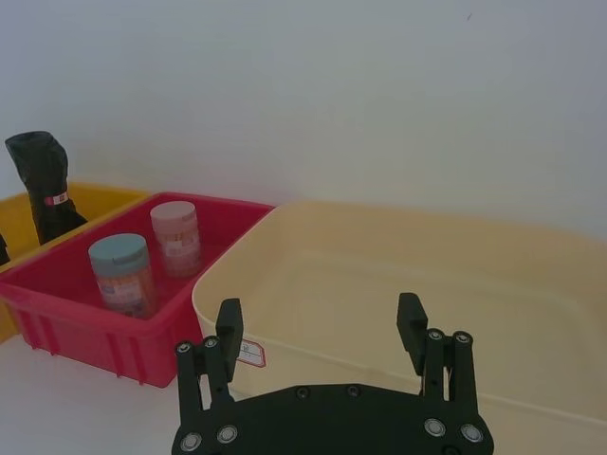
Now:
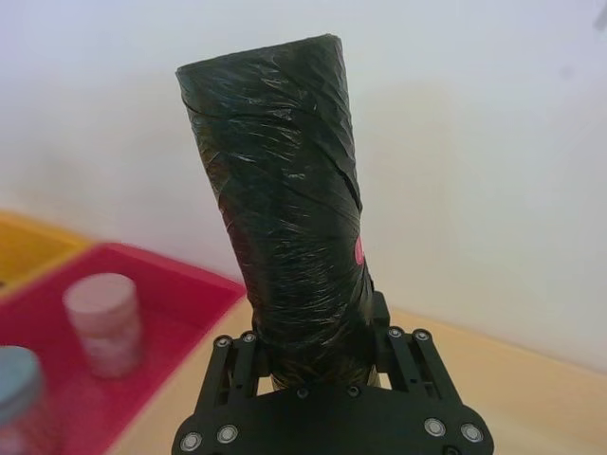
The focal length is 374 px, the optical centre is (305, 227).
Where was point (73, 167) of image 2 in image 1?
[135, 136]
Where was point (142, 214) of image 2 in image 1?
[190, 166]
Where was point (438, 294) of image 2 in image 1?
[415, 186]
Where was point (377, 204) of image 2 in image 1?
[364, 123]
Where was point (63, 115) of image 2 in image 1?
[128, 96]
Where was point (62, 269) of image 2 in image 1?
[137, 206]
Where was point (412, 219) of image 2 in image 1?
[389, 130]
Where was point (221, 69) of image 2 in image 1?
moved
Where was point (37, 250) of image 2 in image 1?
[109, 205]
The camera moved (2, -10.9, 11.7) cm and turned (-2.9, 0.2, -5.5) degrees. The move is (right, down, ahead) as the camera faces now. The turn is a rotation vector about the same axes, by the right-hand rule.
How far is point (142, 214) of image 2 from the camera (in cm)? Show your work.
Same point in image 1: (190, 166)
Lens distortion: small
With the camera's turn undone = (190, 166) rotated by (2.9, -0.2, 5.5) degrees = (195, 135)
Disparity in y = 135 - 214 = -79 px
Pixels from centre = 135 - 227 = -92 px
Depth = (focal length * move down - pixels from centre * move ahead) / disparity = (374 * (-10.9) - (-92) * 11.7) / (-79) = (-4076.6 - (-1076.4)) / (-79) = -3000.2 / (-79) = 38.0 cm
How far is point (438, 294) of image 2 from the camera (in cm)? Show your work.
Same point in image 1: (415, 186)
Lens distortion: small
With the camera's turn undone = (415, 186) rotated by (2.9, -0.2, 5.5) degrees = (419, 178)
Disparity in y = 178 - 294 = -116 px
Pixels from centre = 178 - 227 = -49 px
Depth = (focal length * move down - pixels from centre * move ahead) / disparity = (374 * (-10.9) - (-49) * 11.7) / (-116) = (-4076.6 - (-573.3)) / (-116) = -3503.3 / (-116) = 30.2 cm
